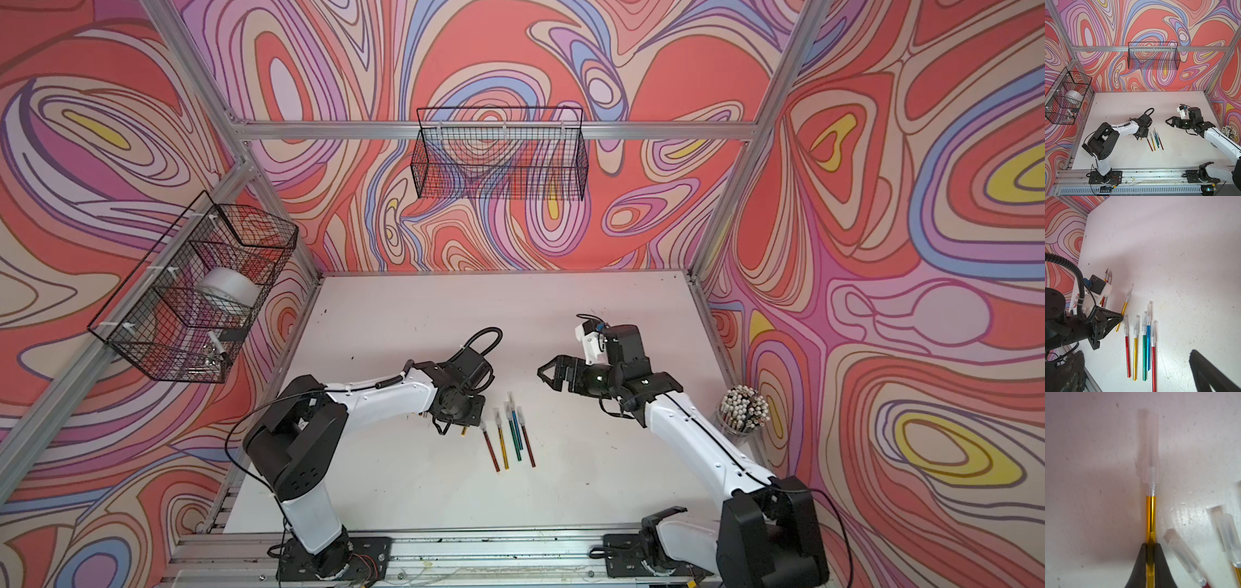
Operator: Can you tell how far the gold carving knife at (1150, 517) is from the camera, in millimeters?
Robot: It's roughly 88 millimeters from the lens.
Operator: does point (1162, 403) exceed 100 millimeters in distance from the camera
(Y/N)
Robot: N
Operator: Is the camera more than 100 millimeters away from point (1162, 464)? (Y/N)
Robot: N
